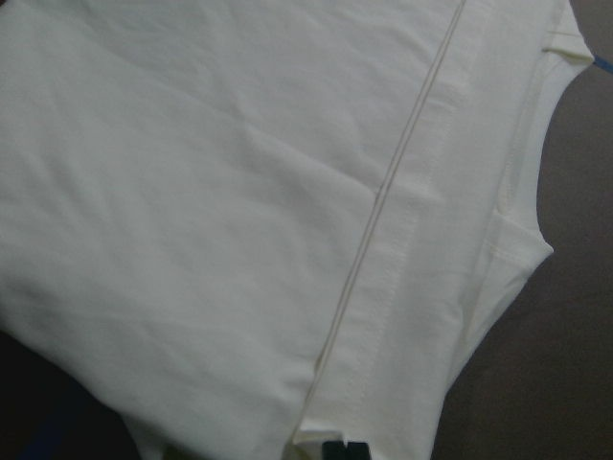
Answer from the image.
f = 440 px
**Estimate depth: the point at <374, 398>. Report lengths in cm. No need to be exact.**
It's 19 centimetres away.

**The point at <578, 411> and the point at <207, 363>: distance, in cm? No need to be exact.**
It's about 18 centimetres.

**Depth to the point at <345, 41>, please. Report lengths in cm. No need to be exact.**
Close to 27 centimetres.

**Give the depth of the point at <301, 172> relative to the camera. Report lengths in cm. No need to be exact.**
Estimated at 23 centimetres.

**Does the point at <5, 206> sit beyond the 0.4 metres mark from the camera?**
No

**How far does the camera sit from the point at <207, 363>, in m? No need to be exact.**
0.18 metres or so.

